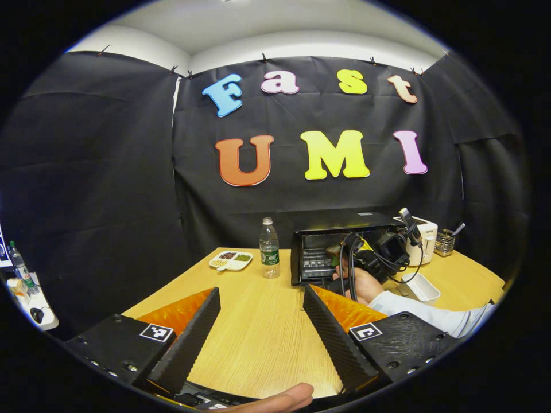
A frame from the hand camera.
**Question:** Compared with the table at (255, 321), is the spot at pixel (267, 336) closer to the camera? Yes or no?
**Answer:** Yes.

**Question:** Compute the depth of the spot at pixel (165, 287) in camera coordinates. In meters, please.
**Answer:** 0.448 meters.

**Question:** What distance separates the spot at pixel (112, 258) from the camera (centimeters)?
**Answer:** 48.4 centimeters.

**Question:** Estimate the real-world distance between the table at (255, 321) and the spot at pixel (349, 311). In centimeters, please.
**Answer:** 33.1 centimeters.

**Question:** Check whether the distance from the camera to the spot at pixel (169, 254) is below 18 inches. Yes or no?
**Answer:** No.

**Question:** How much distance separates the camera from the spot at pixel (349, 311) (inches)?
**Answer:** 3.8 inches.

